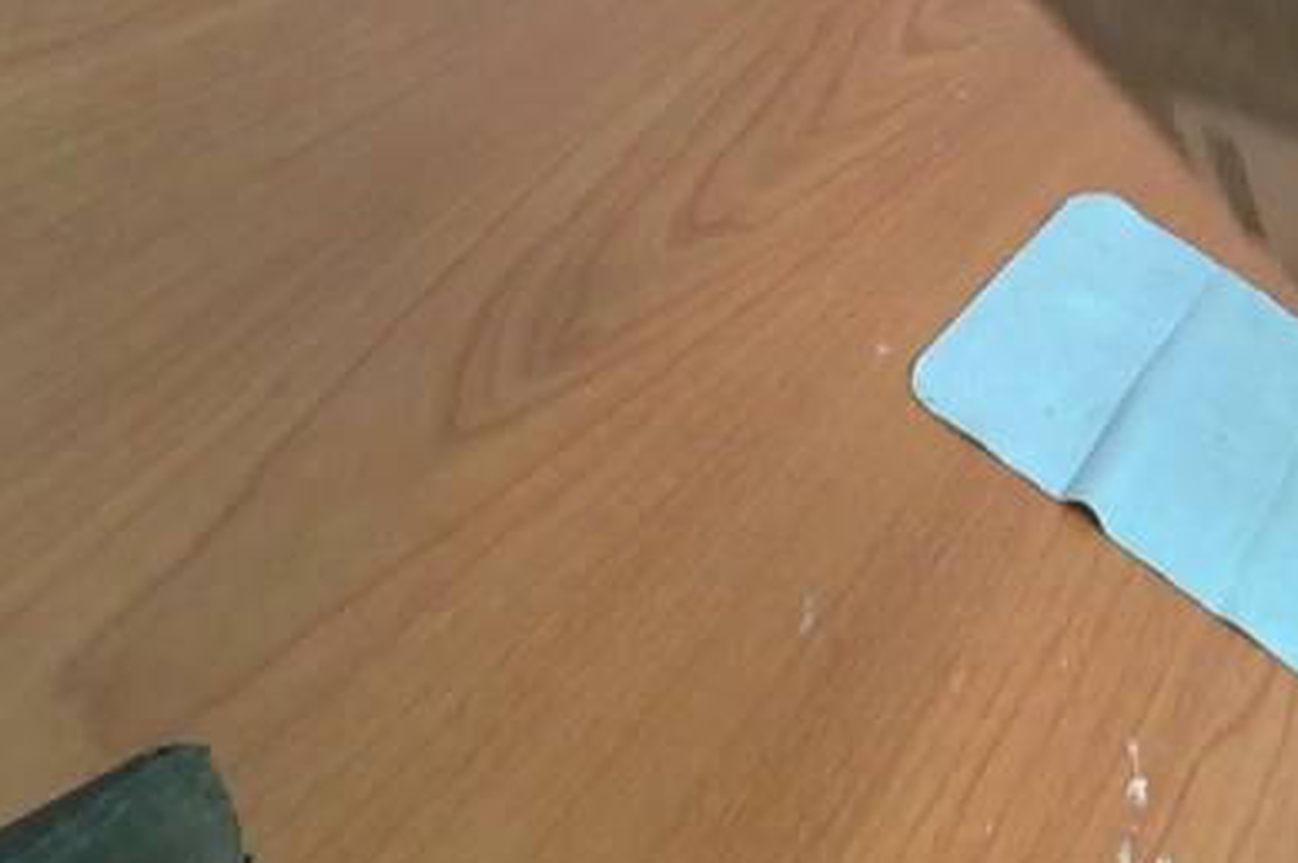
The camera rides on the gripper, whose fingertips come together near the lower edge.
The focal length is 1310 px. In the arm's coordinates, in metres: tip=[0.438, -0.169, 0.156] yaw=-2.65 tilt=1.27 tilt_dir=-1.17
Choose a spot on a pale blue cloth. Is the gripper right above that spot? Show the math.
Pale blue cloth: at (1145, 386)
Where the gripper would land: below the picture
Error right in the picture ≈ 0.129 m
Error up in the picture ≈ 0.224 m
Picture right, in the arm's axes = (cos(yaw), sin(yaw)) = (cos(-2.65), sin(-2.65)) = (-0.882, -0.472)
Picture up, in the arm's axes = (-sin(yaw), cos(yaw)) = (0.472, -0.882)
Move = error right * picture right + error up * picture up = 0.129 * (-0.882, -0.472) + 0.224 * (0.472, -0.882) = (-0.008, -0.258) m
New position = tip + move = (0.438, -0.169) + (-0.008, -0.258) = (0.430, -0.427) m
Distance to move = sqrt((-0.008)^2 + (-0.258)^2) = 0.258 m
Lined up (within 0.02 m)? 0.258 >= 0.02, so no
